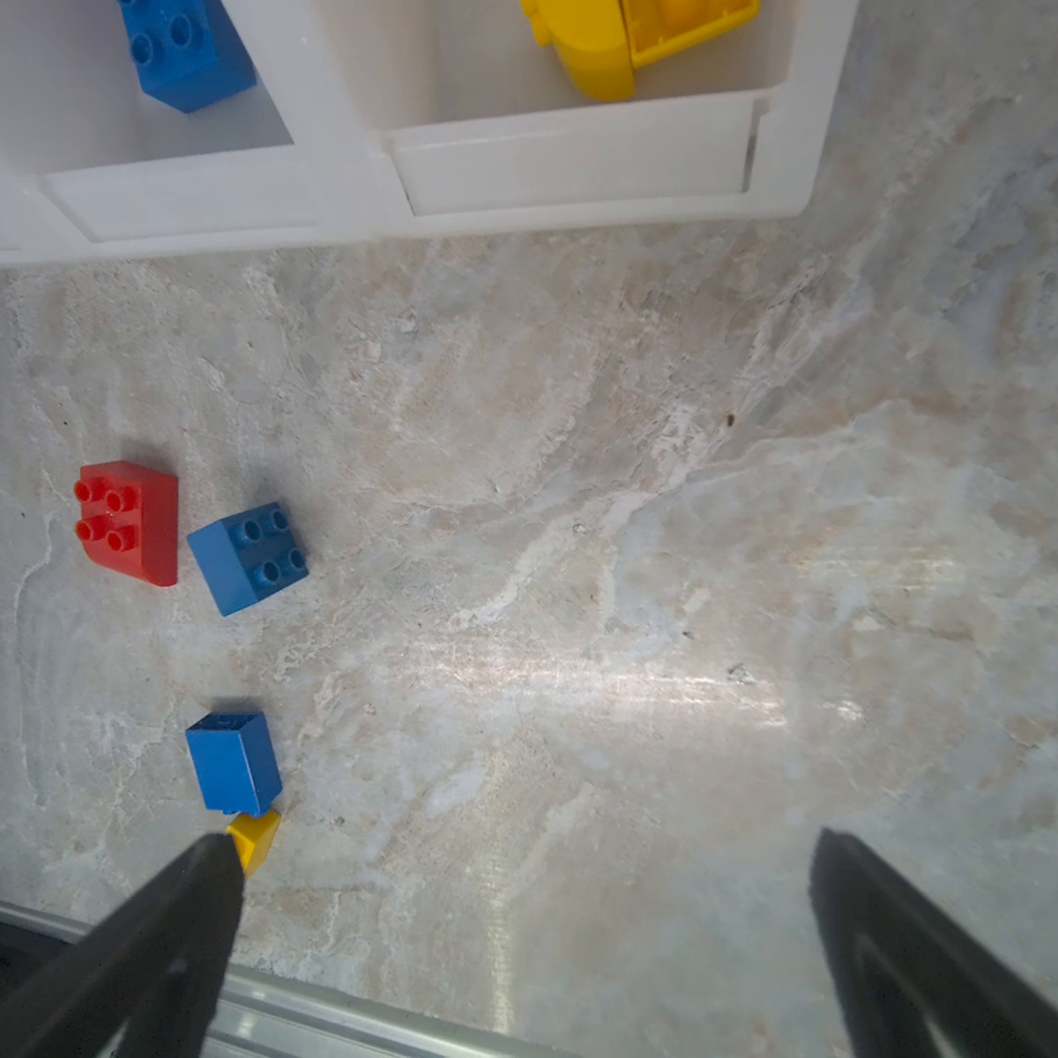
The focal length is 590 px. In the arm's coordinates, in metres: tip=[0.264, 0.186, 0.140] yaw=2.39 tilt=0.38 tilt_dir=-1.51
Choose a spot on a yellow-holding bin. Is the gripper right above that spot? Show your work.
Yellow-holding bin: at (577, 155)
Going straight down, the gripper lands at: (625, 602)
Offset right in the image ≈ -0.010 m
Offset up in the image ≈ 0.123 m
Image right, in the arm's axes = (cos(yaw), sin(yaw)) = (cos(2.39), sin(2.39)) = (-0.731, 0.683)
Image up, in the arm's axes = (-sin(yaw), cos(yaw)) = (-0.683, -0.731)
Move = offset right × image right + offset up × image up = -0.010 × (-0.731, 0.683) + 0.123 × (-0.683, -0.731) = (-0.077, -0.097) m
New position = tip + move = (0.264, 0.186) + (-0.077, -0.097) = (0.187, 0.089) m
Length of the move = √((-0.077)² + (-0.097)²) = 0.124 m
Lined up (within 0.02 m)? 0.124 ≥ 0.02, so no
